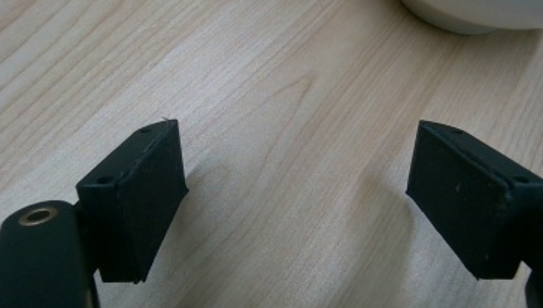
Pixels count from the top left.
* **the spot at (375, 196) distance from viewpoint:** 0.11 metres
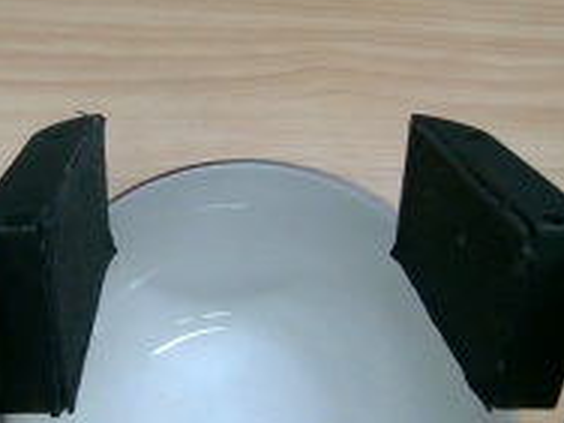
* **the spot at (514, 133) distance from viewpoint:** 0.29 metres
